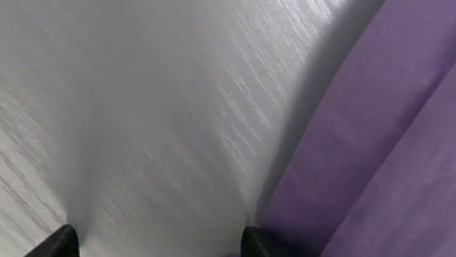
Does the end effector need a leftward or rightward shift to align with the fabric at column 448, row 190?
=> Right, as far as I can tell.
